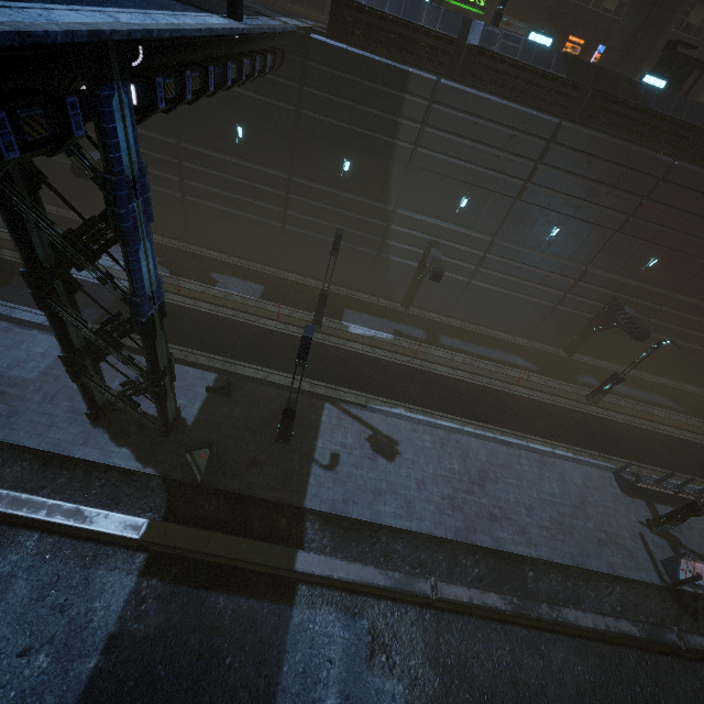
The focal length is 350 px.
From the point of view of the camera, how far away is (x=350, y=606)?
12094 mm

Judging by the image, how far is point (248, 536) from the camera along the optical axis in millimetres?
12711

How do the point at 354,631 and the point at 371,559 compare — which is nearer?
the point at 354,631

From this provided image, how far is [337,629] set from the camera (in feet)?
37.9

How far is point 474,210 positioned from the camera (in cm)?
1947

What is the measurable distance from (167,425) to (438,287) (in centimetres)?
1737

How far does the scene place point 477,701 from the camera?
36.7 ft

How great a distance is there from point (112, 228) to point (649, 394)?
30709mm

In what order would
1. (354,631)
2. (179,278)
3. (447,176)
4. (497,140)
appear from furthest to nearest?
1. (179,278)
2. (447,176)
3. (497,140)
4. (354,631)

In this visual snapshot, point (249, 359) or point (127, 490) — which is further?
point (249, 359)

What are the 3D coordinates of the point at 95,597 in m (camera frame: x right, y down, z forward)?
(-7.75, 7.42, 10.62)

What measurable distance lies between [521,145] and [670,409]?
1987cm

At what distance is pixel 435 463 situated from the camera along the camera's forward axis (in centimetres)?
1571

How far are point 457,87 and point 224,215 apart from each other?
45.3 feet

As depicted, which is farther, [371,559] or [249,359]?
[249,359]

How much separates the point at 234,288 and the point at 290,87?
410 inches

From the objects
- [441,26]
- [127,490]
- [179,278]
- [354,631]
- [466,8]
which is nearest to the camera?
[354,631]

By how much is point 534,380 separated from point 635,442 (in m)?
6.22

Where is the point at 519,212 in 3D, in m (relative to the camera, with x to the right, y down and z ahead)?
(9.19, -7.62, 19.28)

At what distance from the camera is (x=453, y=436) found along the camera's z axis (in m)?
17.1

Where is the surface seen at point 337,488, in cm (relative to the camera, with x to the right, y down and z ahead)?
(-58, 535, 1376)

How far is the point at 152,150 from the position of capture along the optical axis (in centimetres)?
1894

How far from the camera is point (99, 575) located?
11.0m
